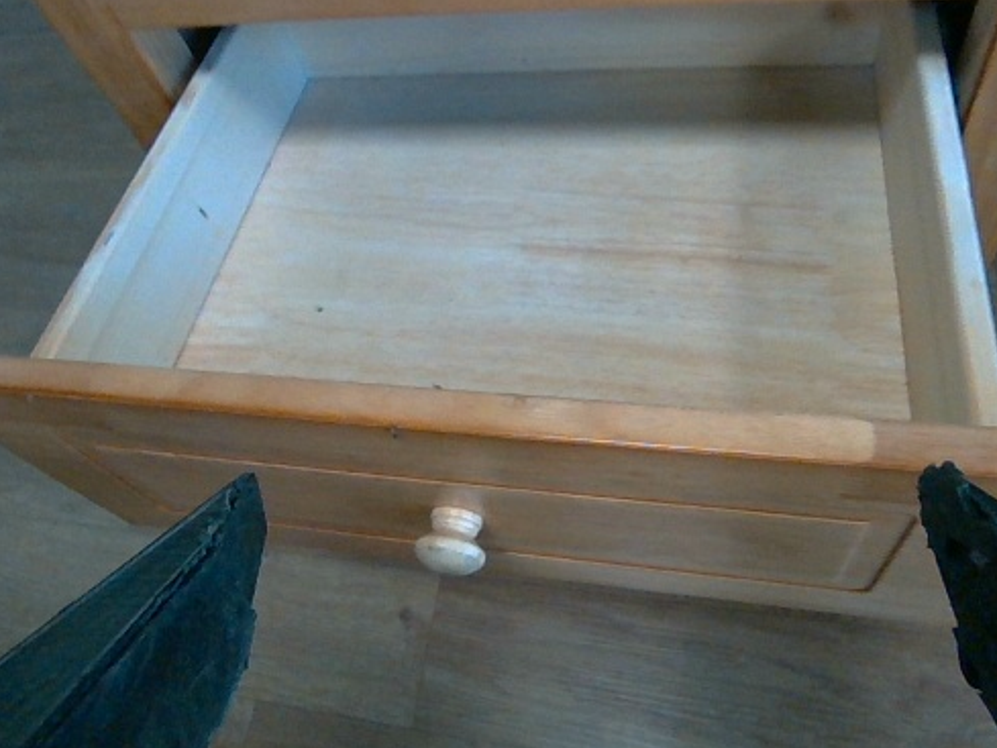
### What's the straight-line gap from fingertip to the drawer at (535, 249)?
30.8 centimetres

### lateral/vertical alignment correction for the round knob at (449, 539)
left by 3.1 centimetres, down by 13.8 centimetres

### How far is the round knob at (449, 539) in front of your fingers, counting only the gripper's forward direction?
12.7 centimetres

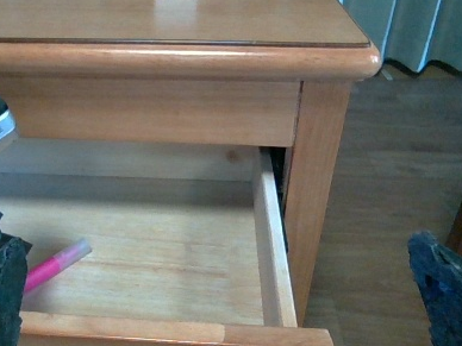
### What's the straight-line gap from fingertip to the marker at (57, 266)?
35.4 centimetres

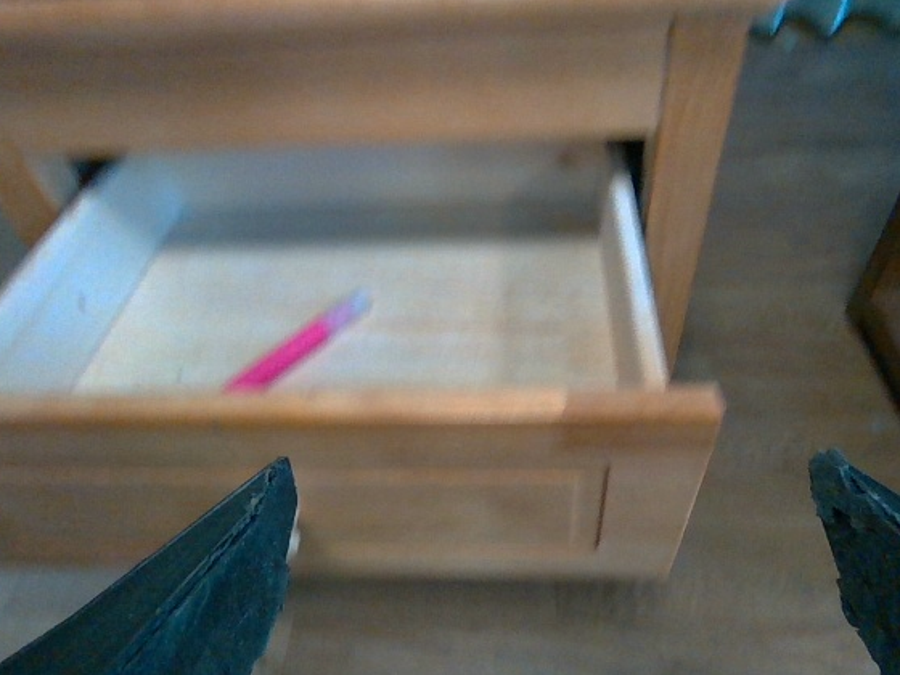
### What's the straight-line gap from fingertip to the drawer at (457, 409)?
13.7 centimetres

